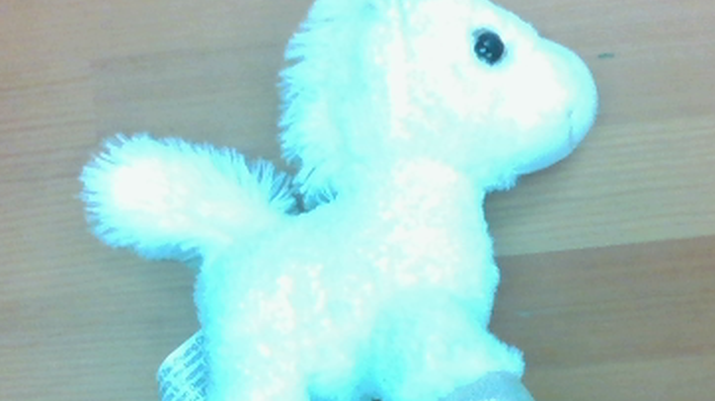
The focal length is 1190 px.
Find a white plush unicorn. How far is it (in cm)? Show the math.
Location: (346, 285)
Opposite edges: (206, 393), (596, 110)
Size in the image = sqrt((596 - 206)^2 + (393 - 110)^2) = 482 px
Actual size: about 16.1 cm
Depth = focal length * actual size / size in the image = 1190 * 16.1 / 482 = 39.7 cm
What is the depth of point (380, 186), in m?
0.386
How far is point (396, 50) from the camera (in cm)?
38.6
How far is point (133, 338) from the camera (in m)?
0.439
